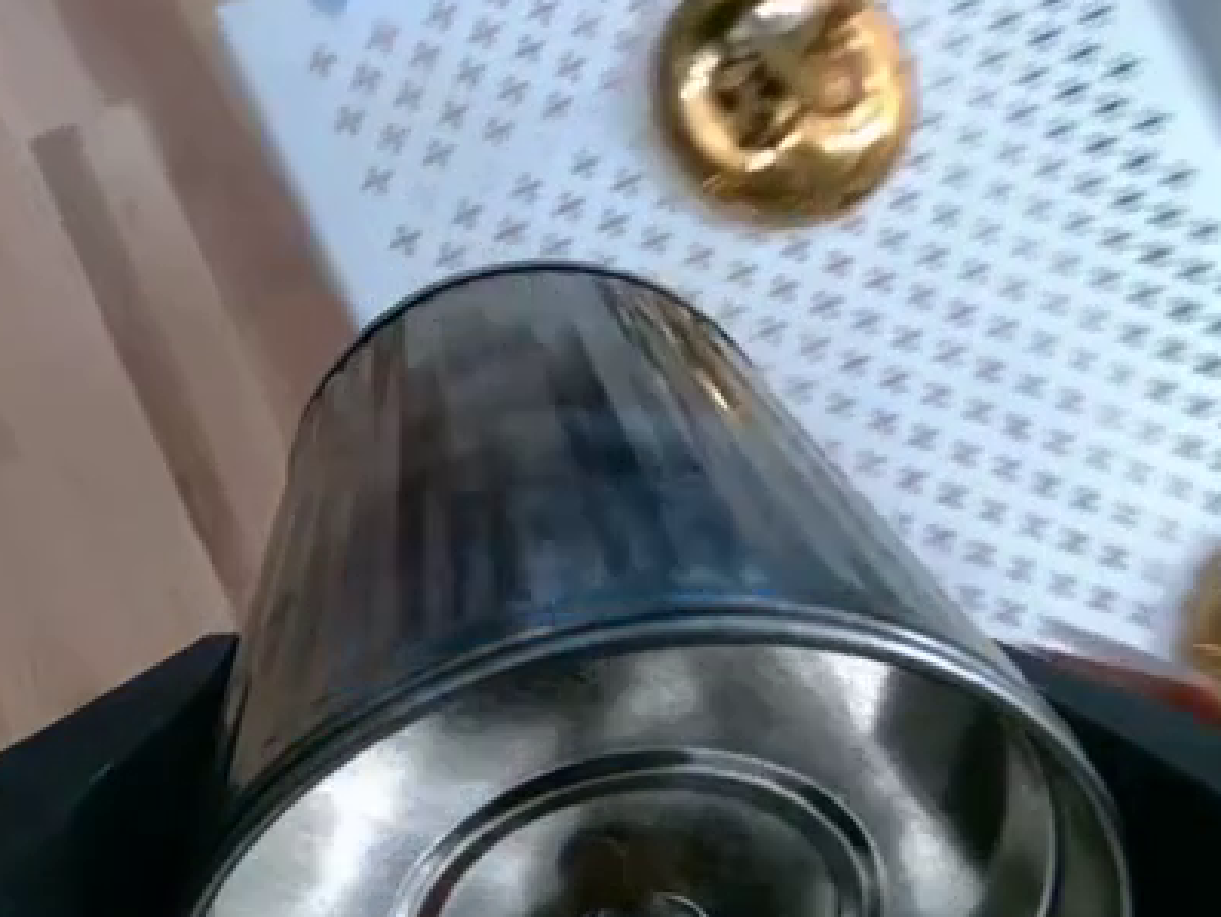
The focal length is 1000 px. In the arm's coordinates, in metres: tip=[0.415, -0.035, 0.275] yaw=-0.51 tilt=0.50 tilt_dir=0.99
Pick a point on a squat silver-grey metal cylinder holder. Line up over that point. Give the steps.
Squat silver-grey metal cylinder holder: at (630, 719)
Where the gripper would land: (622, 674)
Offset right in the picture: about -0.003 m
Offset up in the picture: about -0.003 m
Picture right, in the arm's axes = (cos(yaw), sin(yaw)) = (cos(-0.51), sin(-0.51)) = (0.873, -0.488)
Picture up, in the arm's axes = (-sin(yaw), cos(yaw)) = (0.488, 0.873)
Move = offset right * picture right + offset up * picture up = -0.003 * (0.873, -0.488) + (-0.003) * (0.488, 0.873) = (-0.004, -0.001) m
Goal = tip + move = (0.415, -0.035) + (-0.004, -0.001) = (0.411, -0.036) m
Length of the move = sqrt((-0.004)^2 + (-0.001)^2) = 0.004 m
Lined up to begin with (within 0.02 m)? 0.004 < 0.02, so yes
